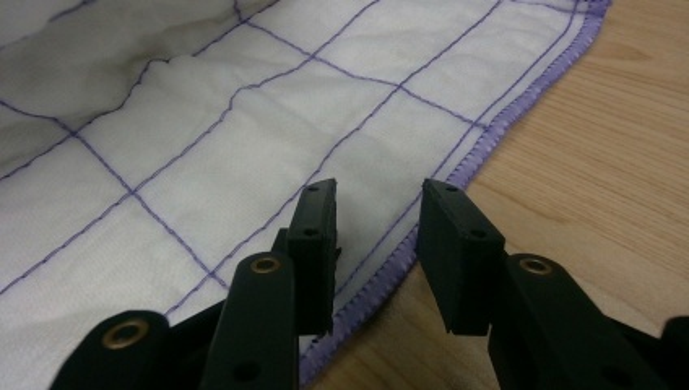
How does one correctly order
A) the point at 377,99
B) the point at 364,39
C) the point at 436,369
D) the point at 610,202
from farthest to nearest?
1. the point at 364,39
2. the point at 377,99
3. the point at 610,202
4. the point at 436,369

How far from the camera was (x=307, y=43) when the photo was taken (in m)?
0.163

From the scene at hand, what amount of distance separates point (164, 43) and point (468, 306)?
0.172 metres

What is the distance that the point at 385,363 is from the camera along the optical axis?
0.310ft

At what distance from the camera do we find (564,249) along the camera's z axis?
108mm

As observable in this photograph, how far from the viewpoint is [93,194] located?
0.416 feet

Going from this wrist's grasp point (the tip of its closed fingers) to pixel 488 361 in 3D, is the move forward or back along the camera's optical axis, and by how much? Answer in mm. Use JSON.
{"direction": "back", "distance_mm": 19}

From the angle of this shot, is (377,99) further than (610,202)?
Yes

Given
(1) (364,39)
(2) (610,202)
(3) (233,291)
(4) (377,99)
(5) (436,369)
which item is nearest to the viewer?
(3) (233,291)

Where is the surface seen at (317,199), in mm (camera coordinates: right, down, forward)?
(-6, 1, 87)

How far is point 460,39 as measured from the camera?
0.158 metres

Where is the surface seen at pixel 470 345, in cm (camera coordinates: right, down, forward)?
(3.4, 4.1, 9.6)

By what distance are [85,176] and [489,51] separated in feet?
0.560

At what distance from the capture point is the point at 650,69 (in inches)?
5.67

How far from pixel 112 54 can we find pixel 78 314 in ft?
0.378

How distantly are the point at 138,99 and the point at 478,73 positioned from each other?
0.471ft

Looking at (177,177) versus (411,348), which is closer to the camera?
(411,348)

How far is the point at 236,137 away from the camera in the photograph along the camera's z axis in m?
0.133

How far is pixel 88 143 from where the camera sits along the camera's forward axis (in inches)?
5.47

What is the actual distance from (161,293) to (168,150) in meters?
0.055

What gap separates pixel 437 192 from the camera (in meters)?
0.084

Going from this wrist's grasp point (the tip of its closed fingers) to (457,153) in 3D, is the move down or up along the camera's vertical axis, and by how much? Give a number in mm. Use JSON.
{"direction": "up", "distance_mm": 21}

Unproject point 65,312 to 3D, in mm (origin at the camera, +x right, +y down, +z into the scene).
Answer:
(-83, 36, 105)

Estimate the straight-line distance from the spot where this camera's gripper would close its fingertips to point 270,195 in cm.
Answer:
3.5

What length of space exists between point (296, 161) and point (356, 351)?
2.58 inches

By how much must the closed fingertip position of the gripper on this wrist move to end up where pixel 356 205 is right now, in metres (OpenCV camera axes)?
(-0.005, -0.003, 0.005)

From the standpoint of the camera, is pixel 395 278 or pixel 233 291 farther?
pixel 395 278
